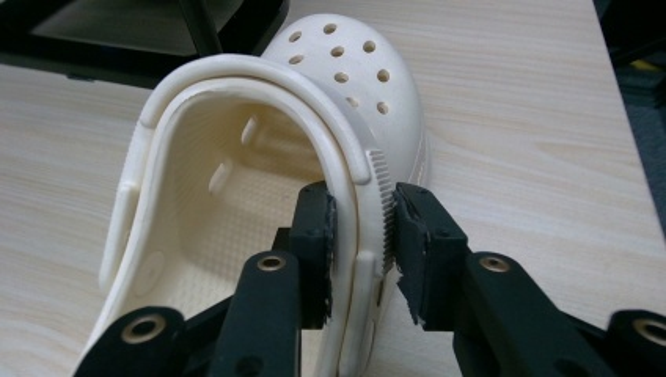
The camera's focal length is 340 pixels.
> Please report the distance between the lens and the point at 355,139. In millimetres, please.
91 mm
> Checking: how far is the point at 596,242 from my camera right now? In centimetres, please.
17.6 cm
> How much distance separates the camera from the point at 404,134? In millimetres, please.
153 mm
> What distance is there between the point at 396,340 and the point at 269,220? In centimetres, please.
8.7 cm
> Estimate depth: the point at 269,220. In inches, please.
7.2 in
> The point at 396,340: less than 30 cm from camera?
Yes
